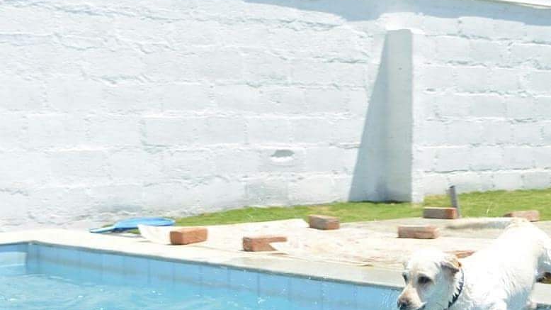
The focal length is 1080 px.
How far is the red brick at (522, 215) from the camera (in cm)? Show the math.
Endpoints: (504, 215), (540, 215)
Actual span: about 35.8 cm
Apparent span = 540 - 504 = 36 px
Distance = focal length * actual span / apparent span = 1080 * 35.8 / 36 = 1074.0 cm
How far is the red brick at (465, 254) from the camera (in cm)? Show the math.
Endpoints: (454, 254), (474, 252)
Actual span: about 14.8 cm
Apparent span = sqrt((474 - 454)^2 + (254 - 252)^2) = 20 px
Distance = focal length * actual span / apparent span = 1080 * 14.8 / 20 = 799.2 cm
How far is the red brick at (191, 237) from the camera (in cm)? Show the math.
Endpoints: (169, 237), (208, 234)
Actual span: about 35.5 cm
Apparent span = sqrt((208 - 169)^2 + (237 - 234)^2) = 39 px
Distance = focal length * actual span / apparent span = 1080 * 35.5 / 39 = 983.1 cm
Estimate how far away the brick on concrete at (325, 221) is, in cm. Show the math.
Endpoints: (306, 221), (340, 224)
Actual span: about 32.8 cm
Apparent span = sqrt((340 - 306)^2 + (224 - 221)^2) = 34 px
Distance = focal length * actual span / apparent span = 1080 * 32.8 / 34 = 1041.9 cm
